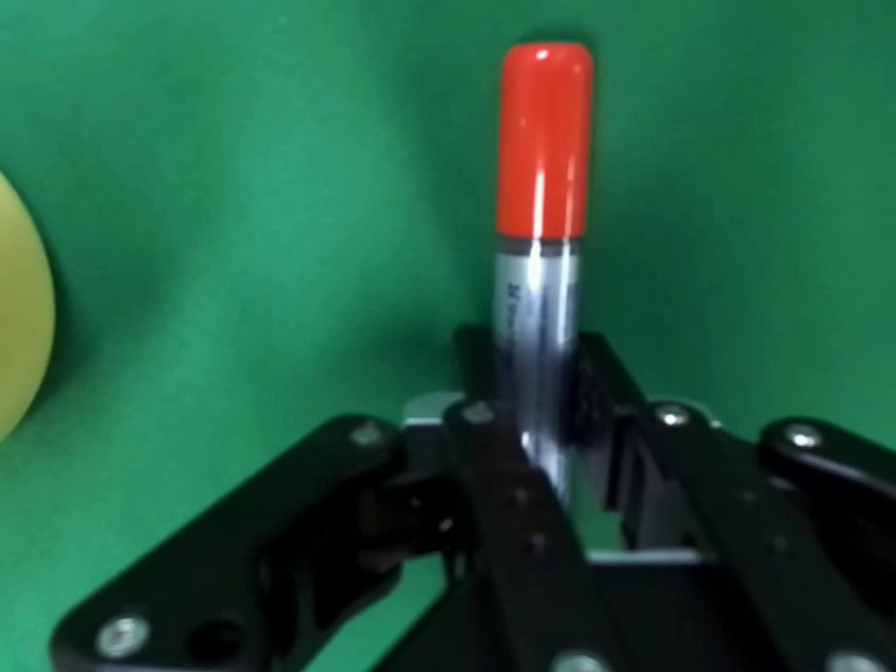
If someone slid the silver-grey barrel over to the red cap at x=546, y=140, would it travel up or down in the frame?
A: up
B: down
A

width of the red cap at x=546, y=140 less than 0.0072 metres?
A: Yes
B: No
B

